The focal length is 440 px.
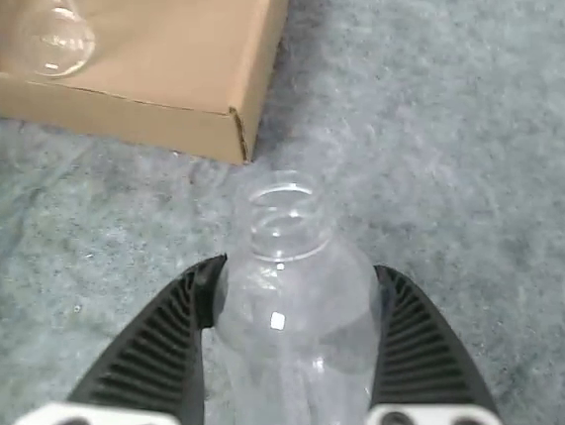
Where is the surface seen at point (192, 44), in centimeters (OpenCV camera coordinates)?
(-5.1, -9.6, 25.6)

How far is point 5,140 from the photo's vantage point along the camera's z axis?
23.7 centimetres

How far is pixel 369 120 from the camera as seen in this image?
0.801 feet

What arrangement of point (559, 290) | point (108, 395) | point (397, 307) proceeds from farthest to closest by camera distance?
point (559, 290) → point (397, 307) → point (108, 395)

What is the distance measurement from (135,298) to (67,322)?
3.1cm

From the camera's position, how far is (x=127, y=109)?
19.8 cm

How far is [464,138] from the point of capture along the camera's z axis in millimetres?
242

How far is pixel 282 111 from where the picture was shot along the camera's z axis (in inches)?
9.65

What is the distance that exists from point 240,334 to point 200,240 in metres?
0.10

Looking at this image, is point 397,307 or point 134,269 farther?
point 134,269

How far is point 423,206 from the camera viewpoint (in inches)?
9.06

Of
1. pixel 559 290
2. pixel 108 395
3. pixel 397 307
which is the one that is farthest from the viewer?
pixel 559 290

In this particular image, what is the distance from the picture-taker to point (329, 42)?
259 millimetres

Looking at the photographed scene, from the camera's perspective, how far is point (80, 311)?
8.34 inches

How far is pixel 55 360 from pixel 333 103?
0.609 ft

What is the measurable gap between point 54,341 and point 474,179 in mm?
220

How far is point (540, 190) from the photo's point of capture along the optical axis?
233mm

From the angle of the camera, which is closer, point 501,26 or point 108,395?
point 108,395

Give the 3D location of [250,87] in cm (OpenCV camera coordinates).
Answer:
(-1.4, -5.4, 19.4)

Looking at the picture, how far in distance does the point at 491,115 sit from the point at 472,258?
0.08 m

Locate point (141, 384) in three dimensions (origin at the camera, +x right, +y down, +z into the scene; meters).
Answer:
(-0.026, 0.032, 0.086)

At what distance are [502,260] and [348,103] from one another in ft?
0.38

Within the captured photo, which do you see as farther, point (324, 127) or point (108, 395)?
point (324, 127)
